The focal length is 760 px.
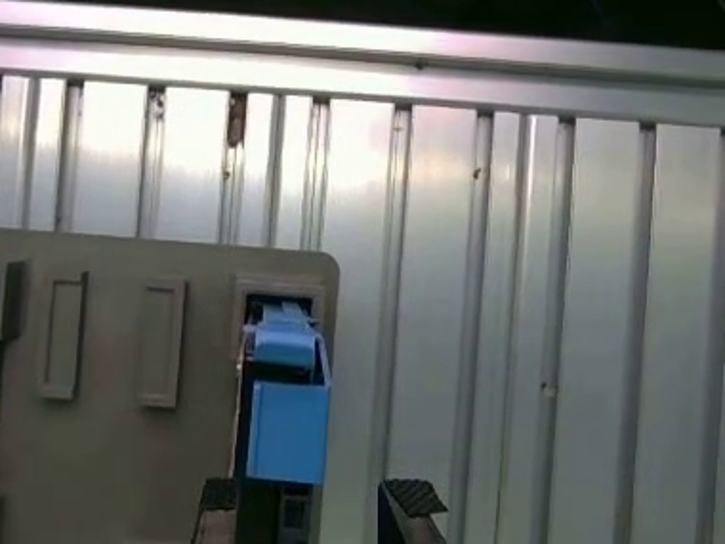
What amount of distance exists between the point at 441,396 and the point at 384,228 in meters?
0.085

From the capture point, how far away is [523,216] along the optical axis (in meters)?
0.378

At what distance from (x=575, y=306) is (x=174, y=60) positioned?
227mm

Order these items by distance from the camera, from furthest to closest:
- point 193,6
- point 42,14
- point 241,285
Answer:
1. point 193,6
2. point 42,14
3. point 241,285

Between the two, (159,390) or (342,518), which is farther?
(342,518)

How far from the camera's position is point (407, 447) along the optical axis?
37.3cm

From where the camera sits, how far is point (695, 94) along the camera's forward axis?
384mm

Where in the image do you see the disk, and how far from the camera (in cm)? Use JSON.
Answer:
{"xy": [287, 420], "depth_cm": 20.5}

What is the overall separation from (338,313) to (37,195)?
0.155m

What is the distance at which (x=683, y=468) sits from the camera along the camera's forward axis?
39.0 cm

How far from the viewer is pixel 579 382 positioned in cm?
38.3

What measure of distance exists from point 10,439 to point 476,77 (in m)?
0.281

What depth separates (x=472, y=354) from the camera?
37.7cm

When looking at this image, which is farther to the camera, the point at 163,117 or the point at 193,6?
the point at 193,6

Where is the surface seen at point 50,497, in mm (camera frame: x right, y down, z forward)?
(-146, 106, 344)

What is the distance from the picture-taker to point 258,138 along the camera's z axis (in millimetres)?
359

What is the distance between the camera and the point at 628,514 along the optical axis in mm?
389

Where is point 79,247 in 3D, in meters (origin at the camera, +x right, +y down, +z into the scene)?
(-0.132, -0.011, 0.341)
